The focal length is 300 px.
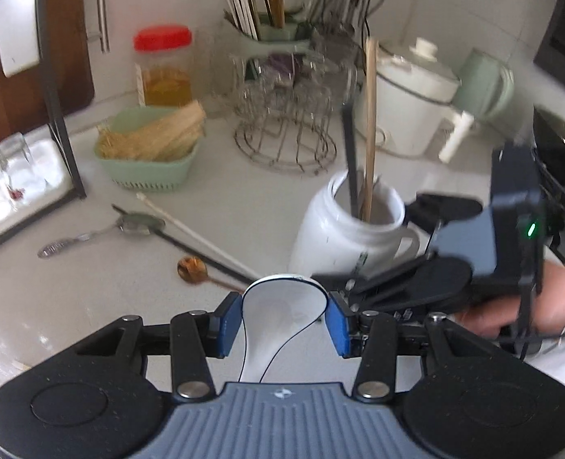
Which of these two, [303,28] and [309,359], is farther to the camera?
[303,28]

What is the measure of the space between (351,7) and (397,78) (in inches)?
10.18

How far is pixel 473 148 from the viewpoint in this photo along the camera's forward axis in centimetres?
67.4

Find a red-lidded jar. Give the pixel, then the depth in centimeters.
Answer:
(162, 69), 38.2 centimeters

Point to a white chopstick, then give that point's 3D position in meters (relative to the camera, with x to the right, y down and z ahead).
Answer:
(190, 232), at (-0.104, 0.004, 0.337)

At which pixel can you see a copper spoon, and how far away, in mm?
(192, 269), 299 mm

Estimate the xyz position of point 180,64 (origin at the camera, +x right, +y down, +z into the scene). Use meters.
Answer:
(-0.155, -0.250, 0.398)

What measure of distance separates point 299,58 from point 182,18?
0.763ft

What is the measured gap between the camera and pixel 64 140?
273mm

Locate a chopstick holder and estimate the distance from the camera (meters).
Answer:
(268, 33), 0.483 meters

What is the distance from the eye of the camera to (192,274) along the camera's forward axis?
296mm

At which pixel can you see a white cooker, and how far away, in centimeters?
[411,98], 44.4 centimeters

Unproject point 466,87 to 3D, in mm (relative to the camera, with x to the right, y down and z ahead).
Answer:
(501, -389, 657)

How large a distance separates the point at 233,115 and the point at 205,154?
128 millimetres

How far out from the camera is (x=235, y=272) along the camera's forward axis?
12.43 inches

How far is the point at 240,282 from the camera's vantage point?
0.313m

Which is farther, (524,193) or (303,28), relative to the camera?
(303,28)

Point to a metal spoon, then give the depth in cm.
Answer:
(134,223), 32.8 cm

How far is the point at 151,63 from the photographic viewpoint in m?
0.369

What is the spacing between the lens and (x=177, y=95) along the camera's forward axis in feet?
1.397

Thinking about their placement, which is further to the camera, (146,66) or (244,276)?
(146,66)

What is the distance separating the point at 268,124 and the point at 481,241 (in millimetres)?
416

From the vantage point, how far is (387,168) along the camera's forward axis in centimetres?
50.5
